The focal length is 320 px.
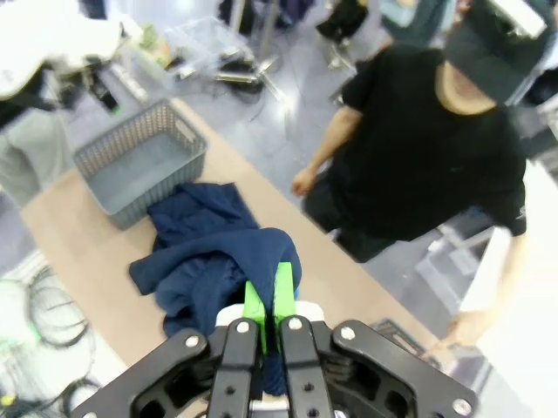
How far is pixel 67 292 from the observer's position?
640mm

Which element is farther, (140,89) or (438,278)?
(140,89)

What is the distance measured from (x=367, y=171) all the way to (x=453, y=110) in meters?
0.296

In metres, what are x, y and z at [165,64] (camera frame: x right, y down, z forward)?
(-0.851, -1.147, 2.104)

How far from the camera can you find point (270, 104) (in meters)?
2.171

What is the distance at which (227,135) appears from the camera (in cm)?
197.0

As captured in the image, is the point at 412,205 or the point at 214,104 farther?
the point at 214,104

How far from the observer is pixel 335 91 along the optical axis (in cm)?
239.0

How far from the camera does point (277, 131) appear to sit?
206.9 centimetres

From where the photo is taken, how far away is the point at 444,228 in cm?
204.7

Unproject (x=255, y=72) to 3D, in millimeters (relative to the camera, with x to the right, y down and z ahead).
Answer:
(-156, -1005, 2057)

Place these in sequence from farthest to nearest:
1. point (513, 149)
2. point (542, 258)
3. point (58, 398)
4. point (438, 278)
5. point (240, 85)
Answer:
1. point (240, 85)
2. point (438, 278)
3. point (542, 258)
4. point (58, 398)
5. point (513, 149)

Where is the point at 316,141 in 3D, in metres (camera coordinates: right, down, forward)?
(0.261, -0.514, 2.111)

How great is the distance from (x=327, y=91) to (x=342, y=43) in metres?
0.802

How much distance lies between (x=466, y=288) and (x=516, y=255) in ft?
5.169

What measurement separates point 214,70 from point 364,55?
1.475 meters

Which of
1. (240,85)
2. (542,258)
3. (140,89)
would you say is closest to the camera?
(542,258)

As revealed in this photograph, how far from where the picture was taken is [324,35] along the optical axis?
270.9cm

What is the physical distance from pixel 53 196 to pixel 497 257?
1472mm

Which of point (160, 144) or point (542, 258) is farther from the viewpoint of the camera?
point (542, 258)

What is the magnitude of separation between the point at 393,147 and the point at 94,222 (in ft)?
2.523

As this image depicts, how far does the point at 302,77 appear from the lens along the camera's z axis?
237.8 cm

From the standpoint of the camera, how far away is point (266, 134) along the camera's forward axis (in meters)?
2.037
